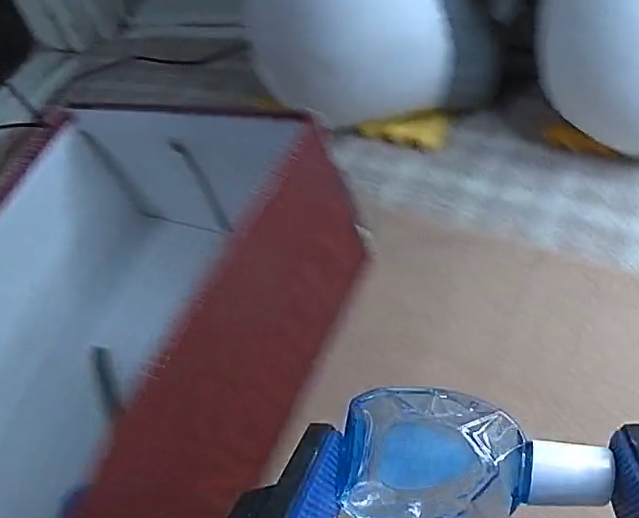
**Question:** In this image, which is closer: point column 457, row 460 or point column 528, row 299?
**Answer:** Point column 457, row 460.

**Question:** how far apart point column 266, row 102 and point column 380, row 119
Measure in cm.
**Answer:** 11.6 cm.

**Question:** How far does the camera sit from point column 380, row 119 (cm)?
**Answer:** 38.2 cm.

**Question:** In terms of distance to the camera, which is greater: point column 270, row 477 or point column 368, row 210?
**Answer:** Point column 368, row 210.

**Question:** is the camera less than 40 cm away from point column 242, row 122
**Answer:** Yes.

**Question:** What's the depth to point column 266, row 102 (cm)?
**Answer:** 45.7 cm.

